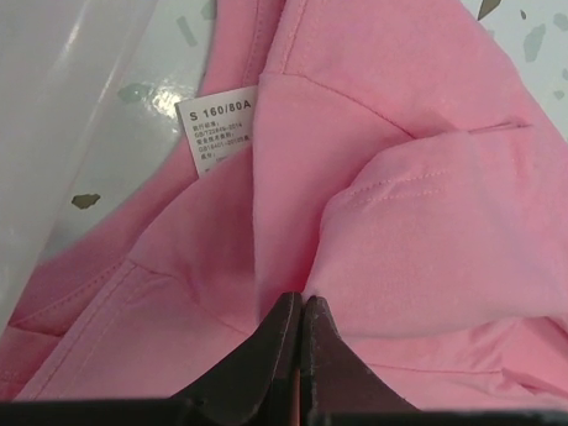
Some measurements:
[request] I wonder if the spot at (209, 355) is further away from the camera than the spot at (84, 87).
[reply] Yes
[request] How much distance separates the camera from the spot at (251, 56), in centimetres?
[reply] 18.6cm
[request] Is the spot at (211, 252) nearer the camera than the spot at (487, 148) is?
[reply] Yes
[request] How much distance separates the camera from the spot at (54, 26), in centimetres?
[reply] 16.3cm
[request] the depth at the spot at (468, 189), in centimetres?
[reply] 20.2cm
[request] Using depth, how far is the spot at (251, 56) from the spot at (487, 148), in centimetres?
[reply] 12.1cm
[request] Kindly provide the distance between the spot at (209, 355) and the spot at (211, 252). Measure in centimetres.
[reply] 4.3cm
